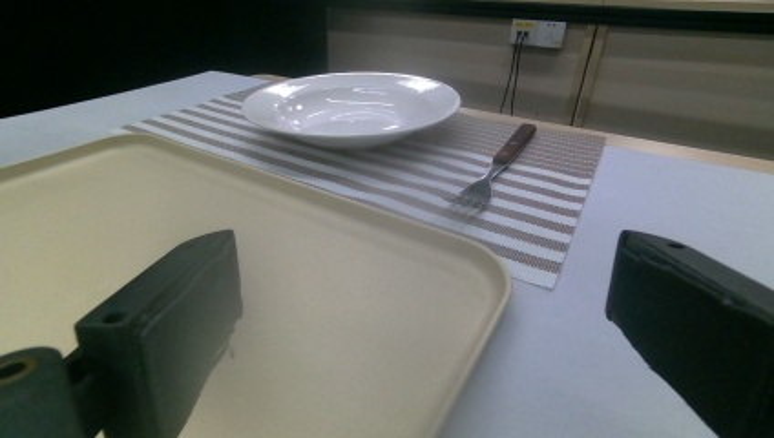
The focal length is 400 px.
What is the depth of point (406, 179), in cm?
31.5
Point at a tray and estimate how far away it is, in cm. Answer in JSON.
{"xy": [376, 294], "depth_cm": 20.2}
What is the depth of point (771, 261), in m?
0.227
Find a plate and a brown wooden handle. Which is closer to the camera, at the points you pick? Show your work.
Plate: at (340, 110), depth: about 44.2 cm
Brown wooden handle: at (519, 139), depth: about 36.7 cm
Depths: 36.7 < 44.2
Closer to the camera: brown wooden handle
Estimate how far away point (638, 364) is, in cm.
17.0
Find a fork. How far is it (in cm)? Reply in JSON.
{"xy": [473, 196], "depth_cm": 29.3}
